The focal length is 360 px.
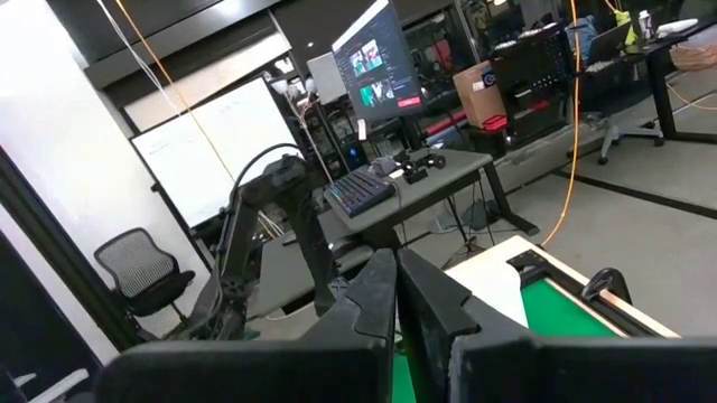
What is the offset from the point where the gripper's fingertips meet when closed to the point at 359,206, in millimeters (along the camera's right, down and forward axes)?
(-30, -3, 961)

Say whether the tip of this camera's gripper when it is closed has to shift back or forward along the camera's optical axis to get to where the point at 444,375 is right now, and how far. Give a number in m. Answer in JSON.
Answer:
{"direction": "back", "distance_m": 0.044}

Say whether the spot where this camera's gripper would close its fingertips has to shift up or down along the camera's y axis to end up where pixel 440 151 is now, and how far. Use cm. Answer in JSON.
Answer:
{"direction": "up", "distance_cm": 19.9}

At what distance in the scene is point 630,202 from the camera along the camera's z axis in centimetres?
233.9

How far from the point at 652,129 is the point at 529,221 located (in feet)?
4.820

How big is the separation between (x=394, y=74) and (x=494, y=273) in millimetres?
685

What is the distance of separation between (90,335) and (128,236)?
3.405 feet

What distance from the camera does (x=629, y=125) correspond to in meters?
3.230

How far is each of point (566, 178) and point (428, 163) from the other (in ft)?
7.669

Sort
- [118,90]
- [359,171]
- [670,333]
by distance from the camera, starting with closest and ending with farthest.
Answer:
1. [670,333]
2. [359,171]
3. [118,90]

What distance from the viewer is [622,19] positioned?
2.736m

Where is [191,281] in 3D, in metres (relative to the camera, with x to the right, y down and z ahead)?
(-1.593, 0.733, 3.309)

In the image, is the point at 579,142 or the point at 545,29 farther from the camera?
the point at 579,142

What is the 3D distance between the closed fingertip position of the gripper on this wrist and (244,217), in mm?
490

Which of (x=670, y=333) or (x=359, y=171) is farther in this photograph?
(x=359, y=171)

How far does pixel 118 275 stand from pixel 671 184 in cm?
425.3

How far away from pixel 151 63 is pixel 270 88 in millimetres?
1136

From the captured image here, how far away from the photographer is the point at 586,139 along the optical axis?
3286 millimetres

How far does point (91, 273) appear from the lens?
619 millimetres

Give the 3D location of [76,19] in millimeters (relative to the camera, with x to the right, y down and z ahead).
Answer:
(-2514, -1579, 3143)

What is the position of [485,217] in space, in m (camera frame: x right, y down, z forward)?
(0.936, 0.129, 2.845)

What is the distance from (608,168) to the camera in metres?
2.866

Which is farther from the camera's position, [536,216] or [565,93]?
[536,216]

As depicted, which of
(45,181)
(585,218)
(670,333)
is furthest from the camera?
(45,181)

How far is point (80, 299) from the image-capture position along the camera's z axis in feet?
2.001

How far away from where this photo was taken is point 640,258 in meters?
1.856

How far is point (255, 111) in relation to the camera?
10.577 ft
